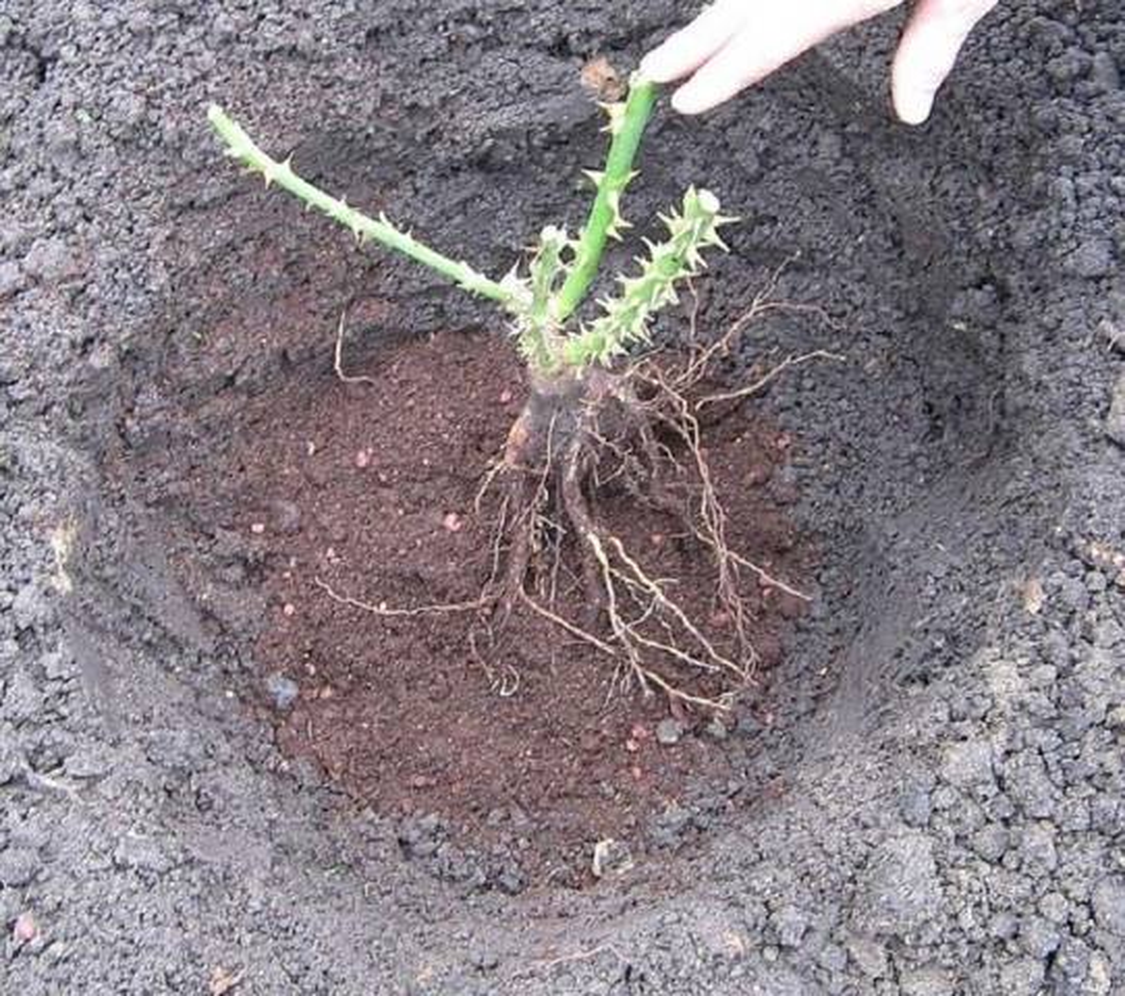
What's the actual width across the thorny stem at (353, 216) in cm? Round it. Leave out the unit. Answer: 1
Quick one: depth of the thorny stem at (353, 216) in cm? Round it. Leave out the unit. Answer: 116
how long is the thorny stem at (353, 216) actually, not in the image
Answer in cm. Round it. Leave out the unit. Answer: 20
